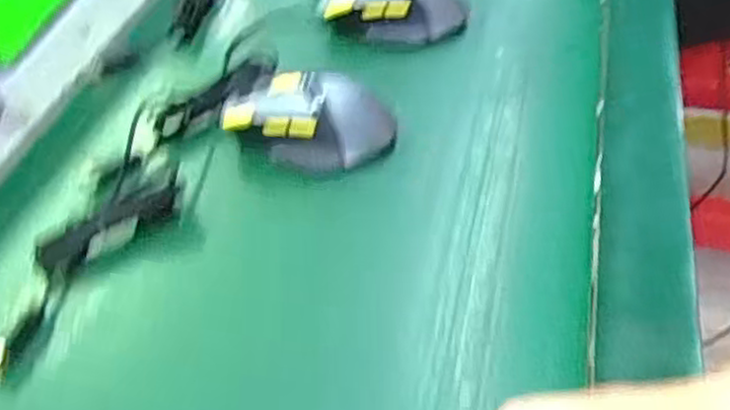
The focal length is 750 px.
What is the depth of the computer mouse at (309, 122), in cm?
50.0
